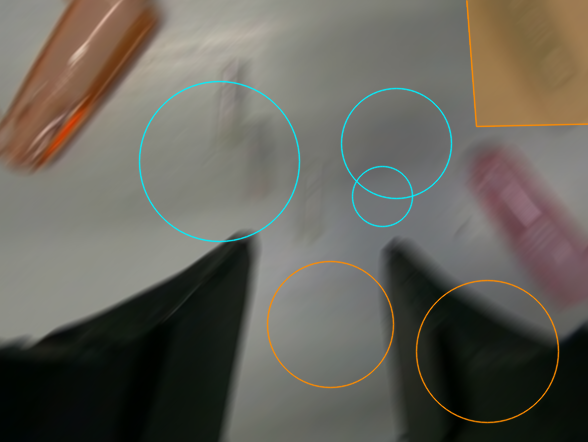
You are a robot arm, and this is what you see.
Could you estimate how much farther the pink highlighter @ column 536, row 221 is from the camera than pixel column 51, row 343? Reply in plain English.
The extra depth of the pink highlighter @ column 536, row 221 over pixel column 51, row 343 is 13.1 cm.

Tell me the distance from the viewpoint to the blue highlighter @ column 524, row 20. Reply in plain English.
Relative to the camera, the blue highlighter @ column 524, row 20 sits at a depth of 17.6 cm.

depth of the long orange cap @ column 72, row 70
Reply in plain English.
Looking through the camera, the long orange cap @ column 72, row 70 is about 18.6 cm away.

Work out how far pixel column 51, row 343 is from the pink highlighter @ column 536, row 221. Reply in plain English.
The actual distance between pixel column 51, row 343 and the pink highlighter @ column 536, row 221 is close to 19.3 cm.

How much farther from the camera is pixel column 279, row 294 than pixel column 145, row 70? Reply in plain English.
With pixel column 145, row 70 set to zero depth, pixel column 279, row 294 sits at 3.1 cm.

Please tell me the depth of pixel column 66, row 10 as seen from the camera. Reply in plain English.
The distance from the camera to pixel column 66, row 10 is 18.2 cm.

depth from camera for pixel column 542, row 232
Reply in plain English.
The depth of pixel column 542, row 232 is 20.6 cm.

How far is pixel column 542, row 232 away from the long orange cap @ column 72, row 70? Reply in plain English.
The distance of pixel column 542, row 232 from the long orange cap @ column 72, row 70 is about 20.3 cm.

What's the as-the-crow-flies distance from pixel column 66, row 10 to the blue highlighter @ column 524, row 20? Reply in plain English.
Between pixel column 66, row 10 and the blue highlighter @ column 524, row 20, the distance is 17.2 cm.

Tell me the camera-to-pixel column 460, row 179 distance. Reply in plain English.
Pixel column 460, row 179 is at a depth of 21.0 cm.

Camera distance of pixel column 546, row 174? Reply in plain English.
From the lens, pixel column 546, row 174 is about 20.9 cm away.

